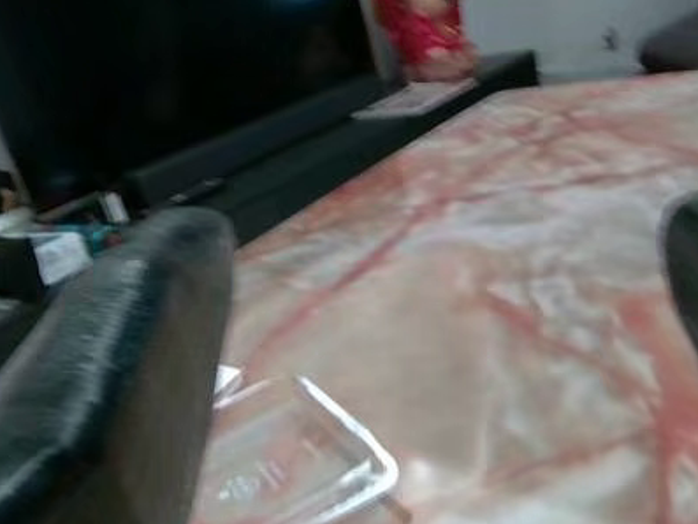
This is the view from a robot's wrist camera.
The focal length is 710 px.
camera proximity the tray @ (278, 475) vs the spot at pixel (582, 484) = the spot at pixel (582, 484)
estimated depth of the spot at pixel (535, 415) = 0.310 meters
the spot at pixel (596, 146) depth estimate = 0.616 meters
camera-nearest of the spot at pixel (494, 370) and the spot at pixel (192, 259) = the spot at pixel (192, 259)
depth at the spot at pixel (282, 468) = 0.322 meters
